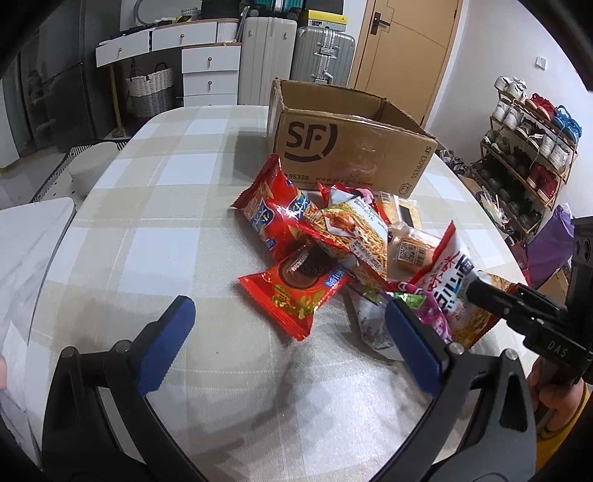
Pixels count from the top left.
How far off is the open cardboard box at <352, 148> from whoever took this picture in mm? Return JSON.
Answer: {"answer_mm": 247}
Where in the image do you see a red cookie pack, and how far from the camera (in mm)? Return JSON.
Answer: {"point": [297, 293], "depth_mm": 165}
Locate a checked tablecloth and estimate the distance from the camera (mm). Return JSON.
Answer: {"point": [156, 237], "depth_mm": 222}
Do you see a red chips bag anywhere? Return JSON.
Answer: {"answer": true}
